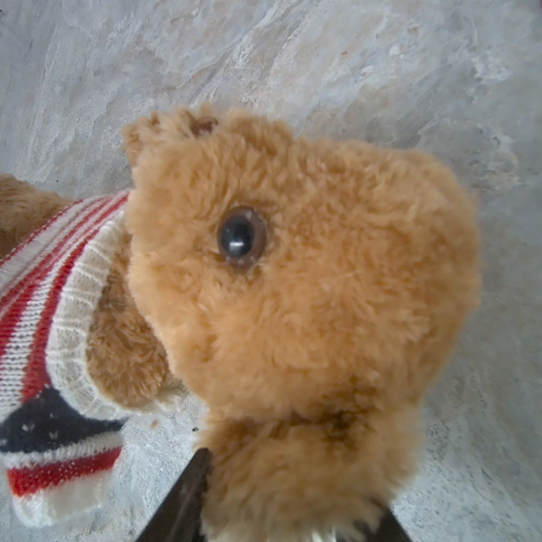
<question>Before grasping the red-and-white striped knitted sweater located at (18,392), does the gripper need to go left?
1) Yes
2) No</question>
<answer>1)</answer>
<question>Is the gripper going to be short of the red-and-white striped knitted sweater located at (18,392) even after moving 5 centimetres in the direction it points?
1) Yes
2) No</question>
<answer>2)</answer>
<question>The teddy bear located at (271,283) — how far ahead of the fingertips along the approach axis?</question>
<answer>1.0 centimetres.</answer>
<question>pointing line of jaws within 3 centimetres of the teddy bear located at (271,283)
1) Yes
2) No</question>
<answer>2)</answer>
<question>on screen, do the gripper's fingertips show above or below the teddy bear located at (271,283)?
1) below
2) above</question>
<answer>1)</answer>
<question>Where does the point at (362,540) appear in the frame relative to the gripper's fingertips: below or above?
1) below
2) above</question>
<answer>1)</answer>
